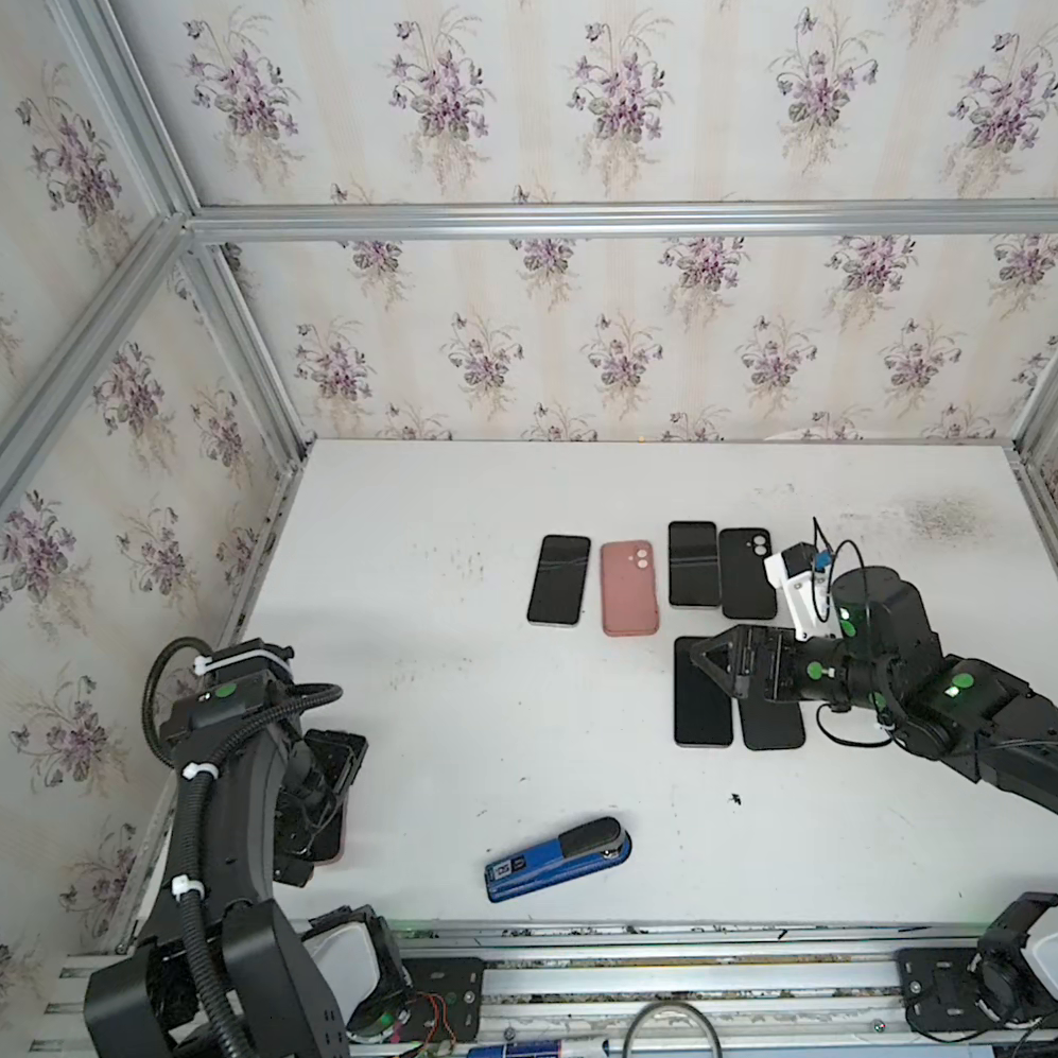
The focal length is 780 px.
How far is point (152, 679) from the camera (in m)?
0.714
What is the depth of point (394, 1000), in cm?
69.2
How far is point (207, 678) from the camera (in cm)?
65.6
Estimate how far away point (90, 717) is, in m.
0.816
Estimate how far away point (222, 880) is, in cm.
44.4
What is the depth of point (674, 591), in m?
1.056
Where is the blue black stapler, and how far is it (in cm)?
(602, 840), 79.2 cm
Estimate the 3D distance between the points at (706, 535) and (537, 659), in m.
0.300
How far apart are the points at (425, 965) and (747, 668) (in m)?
0.432
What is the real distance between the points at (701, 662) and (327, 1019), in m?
0.410
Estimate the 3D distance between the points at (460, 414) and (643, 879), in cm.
74.6
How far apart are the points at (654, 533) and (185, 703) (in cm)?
66.2
